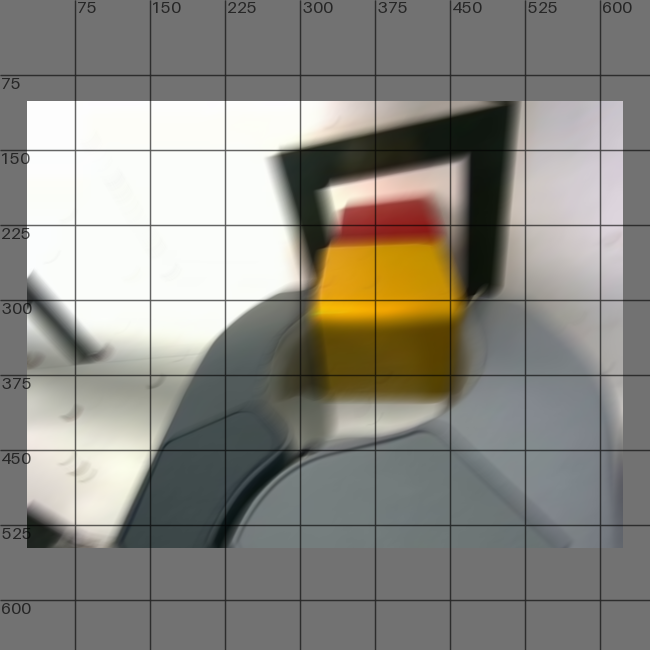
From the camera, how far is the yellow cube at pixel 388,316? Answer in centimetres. 9.6 cm.
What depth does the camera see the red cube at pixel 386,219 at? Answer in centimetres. 15.1 cm.
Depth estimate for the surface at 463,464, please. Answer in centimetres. 5.7 cm.
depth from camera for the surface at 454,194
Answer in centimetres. 16.0 cm.
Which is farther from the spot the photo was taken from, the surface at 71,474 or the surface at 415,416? The surface at 71,474.
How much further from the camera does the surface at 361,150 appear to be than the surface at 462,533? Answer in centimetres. 10.4 cm.
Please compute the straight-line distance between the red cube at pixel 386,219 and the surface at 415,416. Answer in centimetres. 16.7 cm.
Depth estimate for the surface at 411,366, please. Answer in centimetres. 10.5 cm.
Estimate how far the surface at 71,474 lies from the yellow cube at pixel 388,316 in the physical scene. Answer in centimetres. 46.1 cm.
